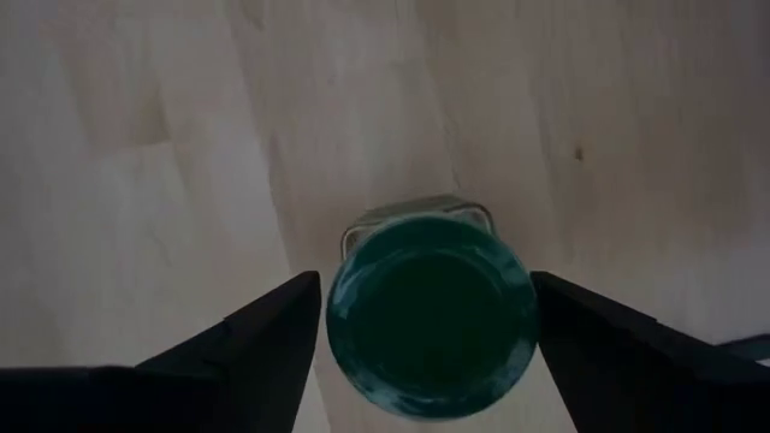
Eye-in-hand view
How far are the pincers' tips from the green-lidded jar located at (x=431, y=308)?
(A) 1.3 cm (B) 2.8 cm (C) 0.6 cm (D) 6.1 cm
(B)
